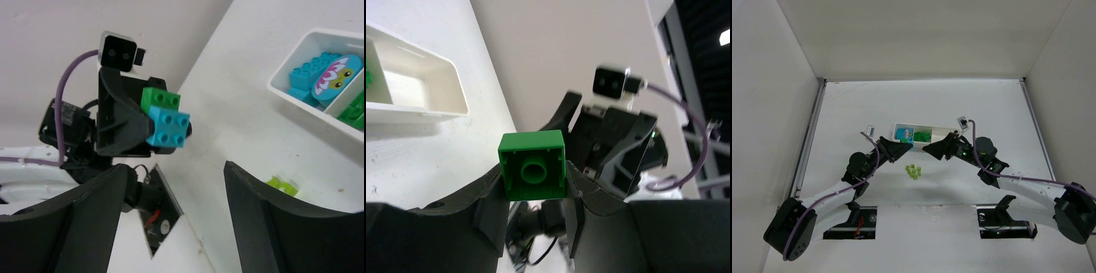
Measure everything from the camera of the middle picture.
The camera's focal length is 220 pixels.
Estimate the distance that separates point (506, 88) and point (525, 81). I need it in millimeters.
75mm
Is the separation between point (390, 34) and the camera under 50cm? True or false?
true
